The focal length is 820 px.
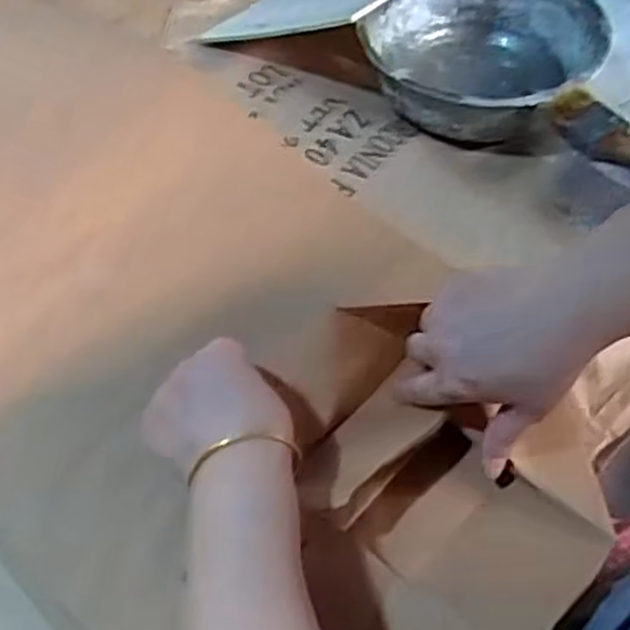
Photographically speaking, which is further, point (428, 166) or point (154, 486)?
point (428, 166)

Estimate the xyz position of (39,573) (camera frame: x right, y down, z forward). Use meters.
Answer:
(-0.163, 0.153, 0.490)

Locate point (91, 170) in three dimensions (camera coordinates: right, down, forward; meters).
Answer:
(-0.185, -0.119, 0.676)

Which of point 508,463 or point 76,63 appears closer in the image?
point 508,463

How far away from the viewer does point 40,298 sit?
0.586 meters

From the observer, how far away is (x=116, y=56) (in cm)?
79.7

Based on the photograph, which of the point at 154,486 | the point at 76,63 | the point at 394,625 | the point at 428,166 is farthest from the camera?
the point at 76,63

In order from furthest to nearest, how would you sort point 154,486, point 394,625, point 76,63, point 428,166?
point 76,63 > point 428,166 > point 154,486 > point 394,625

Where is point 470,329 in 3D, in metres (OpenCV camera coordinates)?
(0.086, 0.008, 0.456)

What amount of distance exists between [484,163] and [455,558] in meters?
0.368

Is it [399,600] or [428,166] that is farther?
[428,166]

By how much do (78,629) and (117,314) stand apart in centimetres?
21.1

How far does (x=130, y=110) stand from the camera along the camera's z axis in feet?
2.389

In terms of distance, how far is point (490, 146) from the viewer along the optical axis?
0.722 m

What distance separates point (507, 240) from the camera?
26.15 inches

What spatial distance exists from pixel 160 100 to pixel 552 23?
1.209 ft

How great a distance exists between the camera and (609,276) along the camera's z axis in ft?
1.434

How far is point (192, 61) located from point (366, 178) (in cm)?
24.3

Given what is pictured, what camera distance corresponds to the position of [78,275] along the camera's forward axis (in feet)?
2.000

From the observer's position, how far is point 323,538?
478 mm

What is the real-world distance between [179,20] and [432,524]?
59.6cm

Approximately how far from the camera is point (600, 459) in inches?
21.72

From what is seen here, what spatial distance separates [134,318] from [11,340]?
8.4 centimetres
